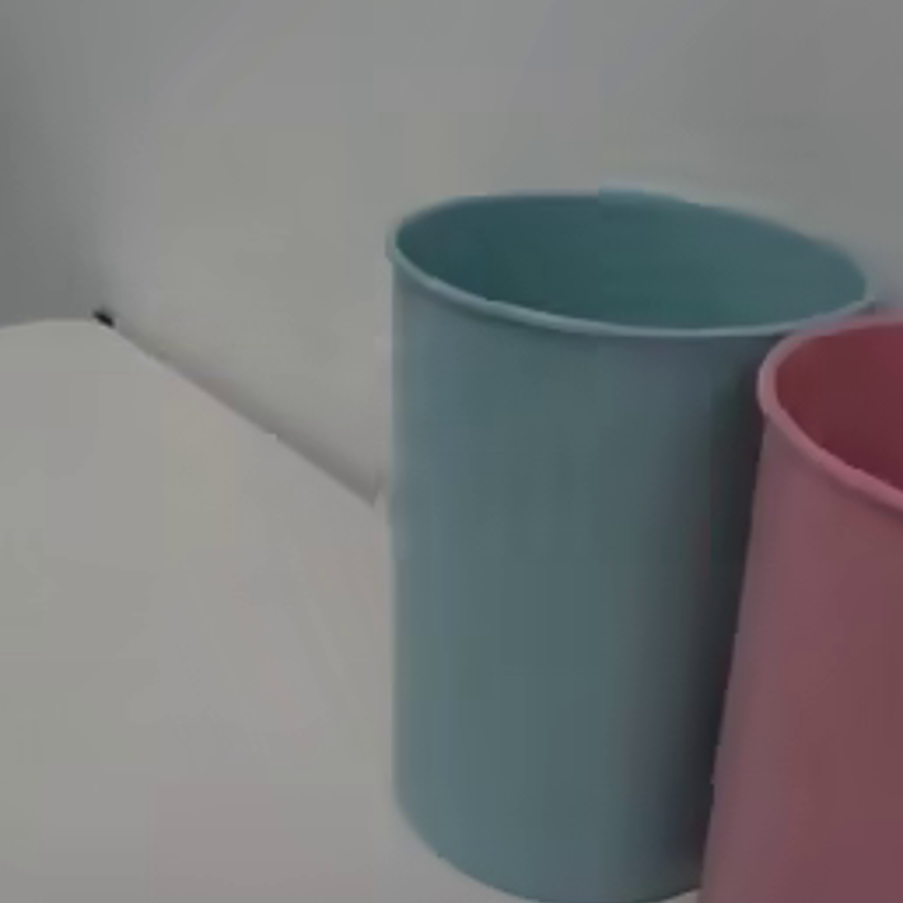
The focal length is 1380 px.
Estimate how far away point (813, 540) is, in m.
0.339
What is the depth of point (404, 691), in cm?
52.7
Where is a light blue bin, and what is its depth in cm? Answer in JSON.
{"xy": [575, 432], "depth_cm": 41.4}
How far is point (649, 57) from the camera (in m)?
0.553
